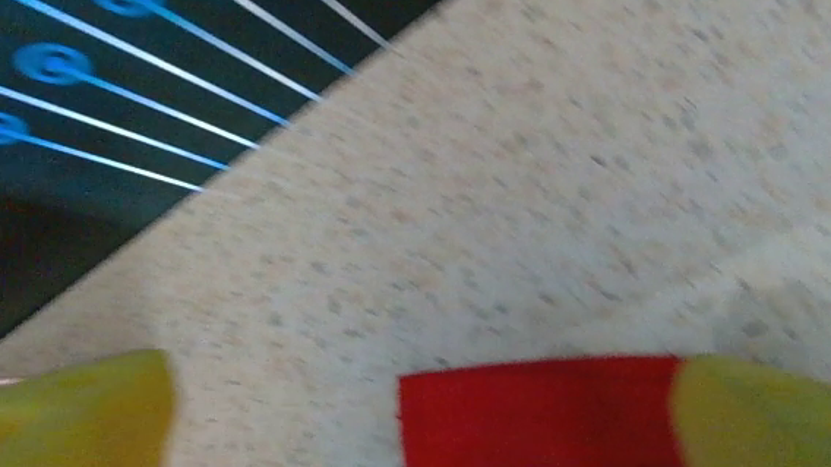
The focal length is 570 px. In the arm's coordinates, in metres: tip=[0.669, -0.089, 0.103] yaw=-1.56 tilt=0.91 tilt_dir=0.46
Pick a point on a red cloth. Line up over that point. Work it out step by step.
Red cloth: at (566, 441)
Going straight down, the gripper lands at: (564, 374)
Offset right in the picture ≈ 0.000 m
Offset up in the picture ≈ -0.017 m
Picture right, in the arm's axes = (cos(yaw), sin(yaw)) = (cos(-1.56), sin(-1.56)) = (0.011, -1.000)
Picture up, in the arm's axes = (-sin(yaw), cos(yaw)) = (1.000, 0.011)
Move = offset right * picture right + offset up * picture up = 0.000 * (0.011, -1.000) + (-0.017) * (1.000, 0.011) = (-0.017, 0.000) m
New position = tip + move = (0.669, -0.089) + (-0.017, 0.000) = (0.652, -0.089) m
Distance to move = sqrt((-0.017)^2 + 0.000^2) = 0.017 m
Lined up to begin with (within 0.02 m)? 0.017 < 0.02, so yes
